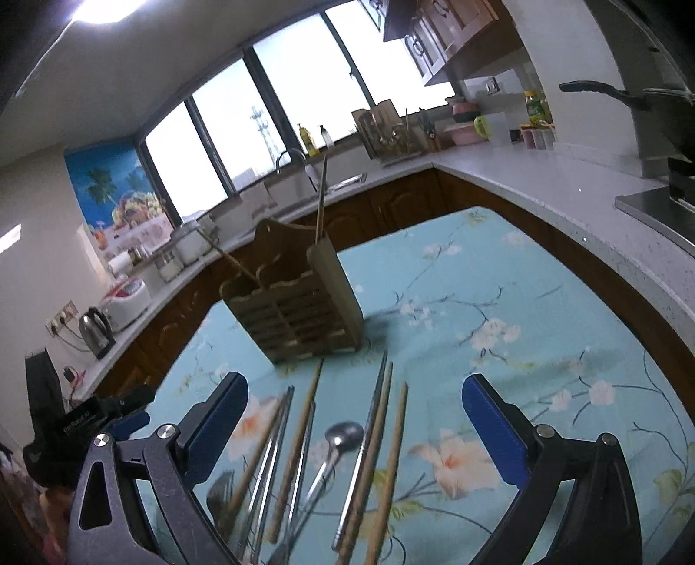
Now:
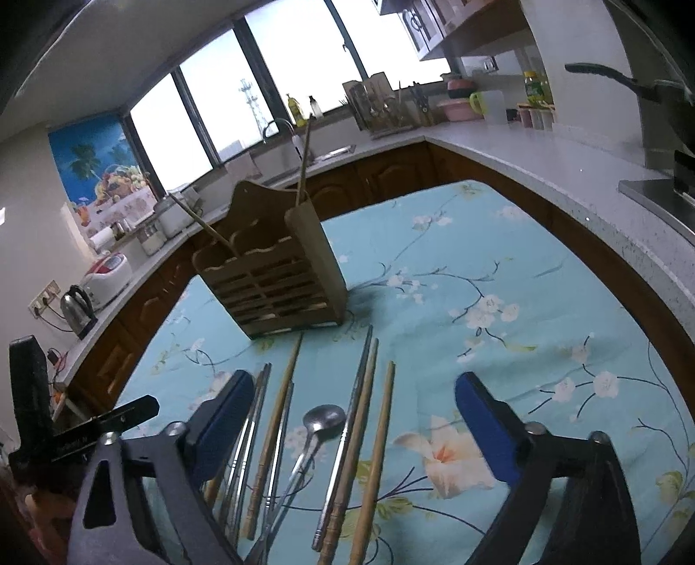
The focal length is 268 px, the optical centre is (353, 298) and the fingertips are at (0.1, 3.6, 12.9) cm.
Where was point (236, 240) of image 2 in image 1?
[261, 273]
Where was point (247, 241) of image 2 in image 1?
[271, 275]
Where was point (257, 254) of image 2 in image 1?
[281, 288]
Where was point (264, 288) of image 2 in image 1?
[287, 317]
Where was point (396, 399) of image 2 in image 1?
[408, 414]
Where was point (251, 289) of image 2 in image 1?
[275, 318]
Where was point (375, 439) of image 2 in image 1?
[390, 450]
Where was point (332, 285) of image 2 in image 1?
[349, 314]
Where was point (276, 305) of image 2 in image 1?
[298, 333]
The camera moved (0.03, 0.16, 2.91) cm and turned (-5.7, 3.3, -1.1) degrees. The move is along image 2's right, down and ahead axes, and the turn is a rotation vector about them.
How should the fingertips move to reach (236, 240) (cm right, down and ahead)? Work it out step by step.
Match in image 1: (261, 273)
Lens distortion: small
Without the rotation = (261, 273) rotated by (5.7, -3.3, 1.1) degrees = (243, 243)
Disparity in x = 243 − 236 = 7 px, too small to triangulate
Depth by eye ≈ 25.8 cm
Right of the camera ≈ -12.2 cm
Down from the camera ≈ -6.1 cm
From the fingertips = (right, down, depth) − fingertips = (-12.2, -6.1, 25.8) − (0.1, 3.6, 12.9) = (-12.3, -9.7, 12.9) cm
Would closing now pinch that exact spot? no
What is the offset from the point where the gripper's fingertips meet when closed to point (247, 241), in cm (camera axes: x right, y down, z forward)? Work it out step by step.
Match in image 1: (271, 275)
Lens distortion: small
Without the rotation = (271, 275) rotated by (5.7, -3.3, 1.1) degrees = (253, 245)
Disparity in x = 253 − 247 = 6 px, too small to triangulate
Depth by eye ≈ 27.1 cm
Right of the camera ≈ -11.5 cm
Down from the camera ≈ -6.1 cm
From the fingertips = (right, down, depth) − fingertips = (-11.5, -6.1, 27.1) − (0.1, 3.6, 12.9) = (-11.6, -9.7, 14.2) cm
Would closing now pinch that exact spot? no
